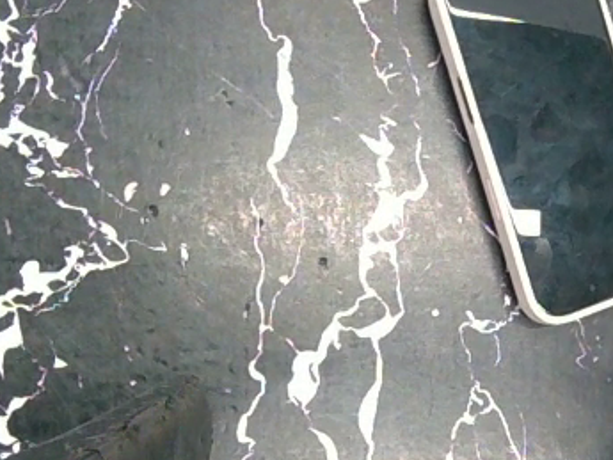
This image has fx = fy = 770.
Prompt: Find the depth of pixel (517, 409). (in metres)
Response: 0.305

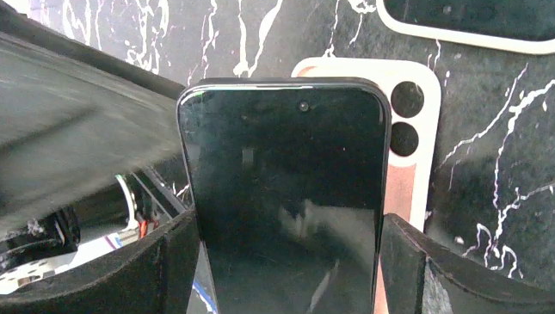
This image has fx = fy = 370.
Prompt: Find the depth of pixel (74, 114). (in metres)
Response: 0.125

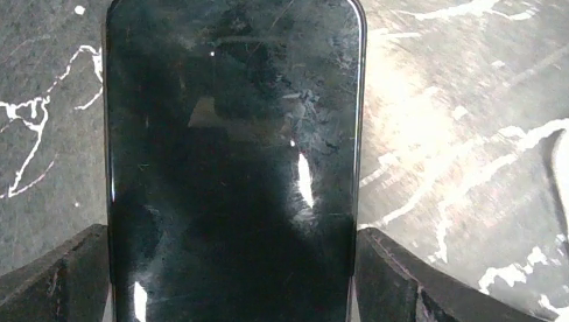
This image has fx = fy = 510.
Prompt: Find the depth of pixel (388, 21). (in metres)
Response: 0.171

